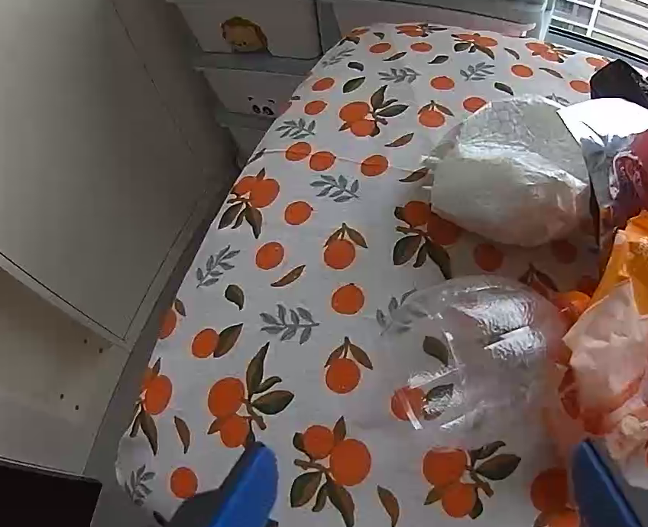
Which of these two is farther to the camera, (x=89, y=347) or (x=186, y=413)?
(x=89, y=347)

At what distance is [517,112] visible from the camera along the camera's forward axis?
11.18 inches

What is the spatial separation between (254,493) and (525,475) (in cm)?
19.5

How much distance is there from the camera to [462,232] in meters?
0.308

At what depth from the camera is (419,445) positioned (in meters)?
0.250

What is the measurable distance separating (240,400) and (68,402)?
89.6 centimetres

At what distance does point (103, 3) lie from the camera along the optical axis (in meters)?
0.683

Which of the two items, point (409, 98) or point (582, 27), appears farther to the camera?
point (582, 27)

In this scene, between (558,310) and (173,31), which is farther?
(173,31)

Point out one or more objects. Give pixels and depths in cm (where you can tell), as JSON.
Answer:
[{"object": "white bag", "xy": [507, 187], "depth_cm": 24.4}, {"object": "crumpled clear plastic cup", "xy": [482, 359]}]

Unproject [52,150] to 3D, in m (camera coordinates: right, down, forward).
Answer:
(-0.493, -0.212, 0.723)

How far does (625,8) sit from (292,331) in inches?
48.54

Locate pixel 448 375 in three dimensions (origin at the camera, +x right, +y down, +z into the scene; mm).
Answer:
(73, 66, 267)

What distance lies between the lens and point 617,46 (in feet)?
3.265

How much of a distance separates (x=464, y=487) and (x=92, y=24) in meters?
0.877

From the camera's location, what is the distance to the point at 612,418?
19.0 cm

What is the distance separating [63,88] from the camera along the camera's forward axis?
27.30 inches

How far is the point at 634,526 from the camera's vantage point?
0.063m
